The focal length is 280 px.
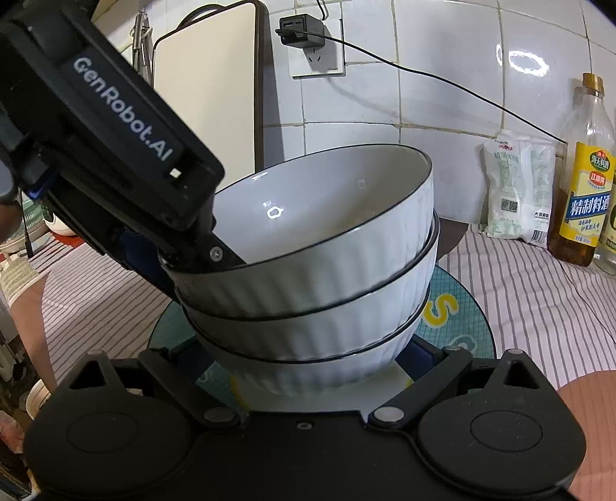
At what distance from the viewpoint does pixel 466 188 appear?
30.8 cm

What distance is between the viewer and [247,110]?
332 millimetres

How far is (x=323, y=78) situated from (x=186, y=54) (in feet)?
0.750

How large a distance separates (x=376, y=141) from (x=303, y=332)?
0.324 m

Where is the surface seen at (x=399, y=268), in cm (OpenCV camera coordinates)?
(2.6, 0.1, 7.4)

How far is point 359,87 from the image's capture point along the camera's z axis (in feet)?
0.996

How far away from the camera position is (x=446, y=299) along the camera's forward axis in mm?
150

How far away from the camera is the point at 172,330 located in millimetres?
132

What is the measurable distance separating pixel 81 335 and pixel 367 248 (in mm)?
245

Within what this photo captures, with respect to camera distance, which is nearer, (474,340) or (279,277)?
(279,277)

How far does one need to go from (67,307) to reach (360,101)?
1.344 feet

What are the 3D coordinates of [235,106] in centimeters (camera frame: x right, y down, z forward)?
(-9.3, -21.0, 33.6)

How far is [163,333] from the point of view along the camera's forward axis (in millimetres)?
129

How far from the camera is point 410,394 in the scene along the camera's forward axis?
0.062 metres

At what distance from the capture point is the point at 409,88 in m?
0.279

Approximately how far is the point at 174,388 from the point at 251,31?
40.8cm

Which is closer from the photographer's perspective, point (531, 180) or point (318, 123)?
point (531, 180)

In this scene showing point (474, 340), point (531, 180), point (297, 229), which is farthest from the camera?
point (531, 180)

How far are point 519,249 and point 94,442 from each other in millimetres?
365

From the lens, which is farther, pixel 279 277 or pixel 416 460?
pixel 279 277

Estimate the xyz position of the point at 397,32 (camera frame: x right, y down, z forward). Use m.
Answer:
(0.110, -0.273, 0.245)

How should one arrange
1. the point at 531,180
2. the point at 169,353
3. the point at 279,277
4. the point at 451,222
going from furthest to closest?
the point at 451,222
the point at 531,180
the point at 169,353
the point at 279,277

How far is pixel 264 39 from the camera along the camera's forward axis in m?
0.307
